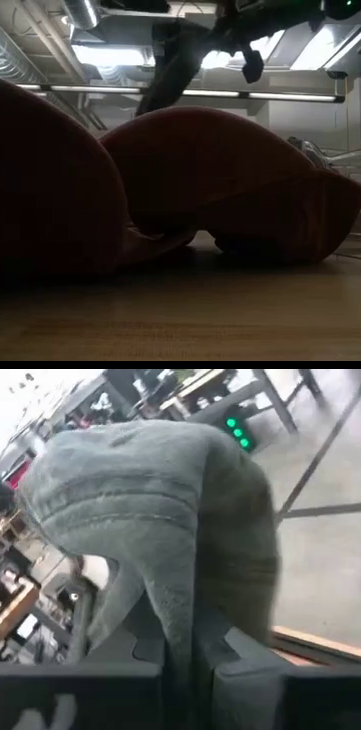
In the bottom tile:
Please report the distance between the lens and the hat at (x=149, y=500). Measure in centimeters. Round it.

Estimated at 9cm.

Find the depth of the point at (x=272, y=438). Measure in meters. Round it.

Somewhere near 3.20m.

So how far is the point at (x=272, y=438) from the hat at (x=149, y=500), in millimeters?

Best guess: 3386mm.

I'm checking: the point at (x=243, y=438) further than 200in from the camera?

No

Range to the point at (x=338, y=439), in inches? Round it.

Estimated at 97in.

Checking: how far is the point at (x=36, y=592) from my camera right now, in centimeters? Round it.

Depth: 166cm.

